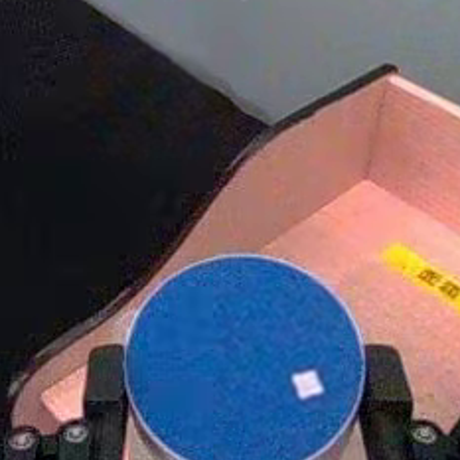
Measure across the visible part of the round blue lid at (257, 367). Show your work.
Real size ≈ 4.5 cm
Edges: (125, 367), (364, 367)
Apparent size = 364 − 125 = 239 px
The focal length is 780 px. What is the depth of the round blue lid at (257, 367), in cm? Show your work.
Depth = focal length × real size / apparent size = 780 × 4.5 / 239 = 14.7 cm
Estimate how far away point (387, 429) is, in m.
0.14
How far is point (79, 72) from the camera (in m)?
0.57
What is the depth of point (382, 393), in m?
0.14
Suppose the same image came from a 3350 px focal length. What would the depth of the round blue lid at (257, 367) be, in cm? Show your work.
Depth = focal length × real size / apparent size = 3350 × 4.5 / 239 = 63.1 cm
